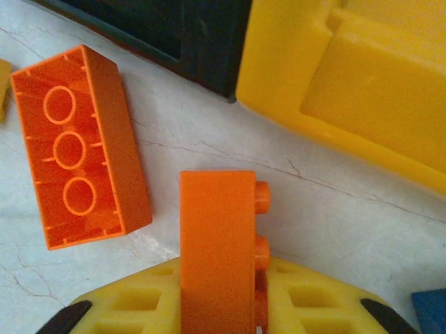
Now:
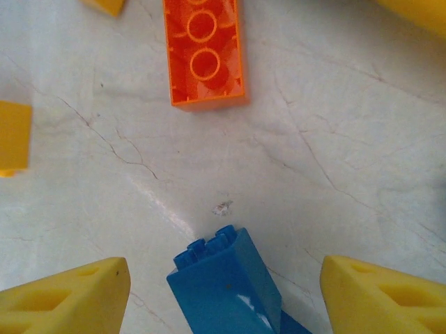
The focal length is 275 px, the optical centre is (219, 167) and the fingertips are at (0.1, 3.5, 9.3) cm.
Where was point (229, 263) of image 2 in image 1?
out of view
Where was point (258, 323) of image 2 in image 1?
out of view
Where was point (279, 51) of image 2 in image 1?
[179, 152]
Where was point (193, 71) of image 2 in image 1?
[67, 204]
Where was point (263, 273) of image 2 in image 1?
out of view
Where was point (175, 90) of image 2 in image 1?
[51, 230]
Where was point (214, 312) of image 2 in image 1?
out of view
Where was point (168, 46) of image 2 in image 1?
[34, 179]
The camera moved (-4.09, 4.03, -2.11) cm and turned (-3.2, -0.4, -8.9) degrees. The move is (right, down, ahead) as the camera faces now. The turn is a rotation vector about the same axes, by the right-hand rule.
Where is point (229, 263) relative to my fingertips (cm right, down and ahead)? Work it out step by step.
Same point in image 1: out of view, so can't triangulate
Estimated depth ≈ 10.4 cm
Right of the camera = (x - centre x) * depth / focal length = (229 - 219) * 10.4 / 275 = 0.4 cm
Down from the camera = (y - centre y) * depth / focal length = (263 - 167) * 10.4 / 275 = 3.6 cm
From the fingertips = (right, down, depth) - fingertips = (0.4, 3.6, 10.4) - (0.1, 3.5, 9.3) = (0.3, 0.1, 1.1) cm
Would the fingertips close on that exact spot? maybe
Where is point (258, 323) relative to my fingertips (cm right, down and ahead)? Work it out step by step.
Same point in image 1: out of view, so can't triangulate
Estimated depth ≈ 10.2 cm
Right of the camera = (x - centre x) * depth / focal length = (258 - 219) * 10.2 / 275 = 1.4 cm
Down from the camera = (y - centre y) * depth / focal length = (323 - 167) * 10.2 / 275 = 5.8 cm
From the fingertips = (right, down, depth) - fingertips = (1.4, 5.8, 10.2) - (0.1, 3.5, 9.3) = (1.3, 2.3, 0.9) cm
Would the fingertips close on that exact spot? no
